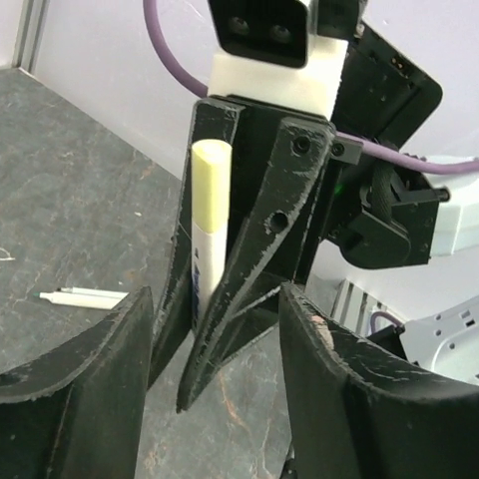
Operator: open gripper how much for the white pen at [210, 150]?
Robot: 0.5 inches.
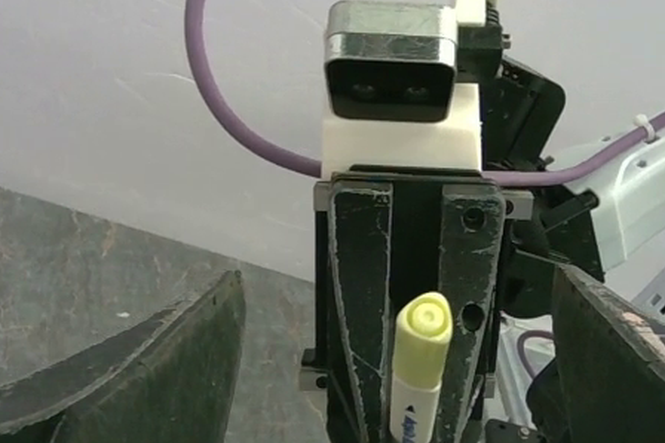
Operator: open gripper how much for the pale yellow cap at [423, 323]?
Robot: 0.5 inches.
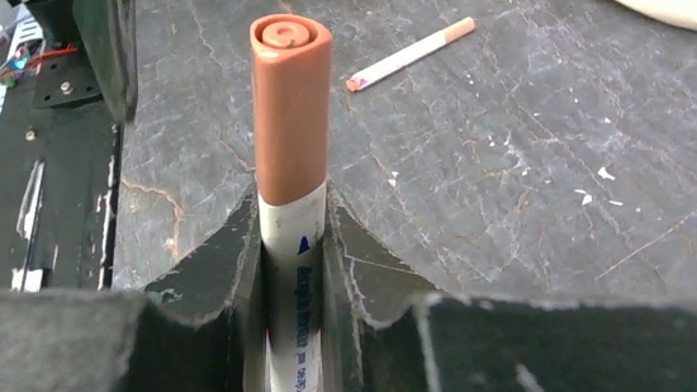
Operator: open gripper how much for the brown cap at [290, 39]?
1. 0.9 inches
2. 0.5 inches
3. 1.7 inches
Robot: 2.
